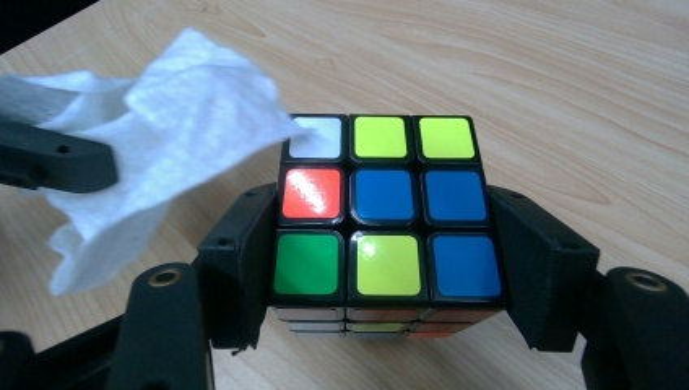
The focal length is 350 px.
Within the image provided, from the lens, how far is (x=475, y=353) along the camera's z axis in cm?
14.7

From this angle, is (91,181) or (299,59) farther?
(299,59)

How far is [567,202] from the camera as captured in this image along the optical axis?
0.578 feet

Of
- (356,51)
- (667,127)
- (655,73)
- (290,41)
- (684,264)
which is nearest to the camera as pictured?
(684,264)

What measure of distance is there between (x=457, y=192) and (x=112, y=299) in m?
0.193

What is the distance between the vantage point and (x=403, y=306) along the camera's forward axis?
2.82 inches

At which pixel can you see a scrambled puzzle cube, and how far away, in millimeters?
(382,202), 81 millimeters

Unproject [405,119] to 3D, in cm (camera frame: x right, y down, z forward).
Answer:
(1.6, -1.9, 9.2)

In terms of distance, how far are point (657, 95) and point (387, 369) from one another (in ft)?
0.709

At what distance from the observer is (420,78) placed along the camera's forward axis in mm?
242

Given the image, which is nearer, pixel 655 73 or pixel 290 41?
pixel 655 73

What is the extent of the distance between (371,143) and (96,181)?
9.5 centimetres

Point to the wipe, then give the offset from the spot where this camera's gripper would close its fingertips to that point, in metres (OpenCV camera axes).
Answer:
(153,153), offset (-0.073, -0.020, 0.007)

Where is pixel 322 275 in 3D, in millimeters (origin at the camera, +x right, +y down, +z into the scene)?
(-4, 17, 74)

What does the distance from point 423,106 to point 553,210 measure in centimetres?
9.9

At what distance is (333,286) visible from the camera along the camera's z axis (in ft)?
0.240

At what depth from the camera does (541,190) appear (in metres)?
0.182

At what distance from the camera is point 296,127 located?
3.56 inches

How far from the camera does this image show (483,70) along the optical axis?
0.236 m
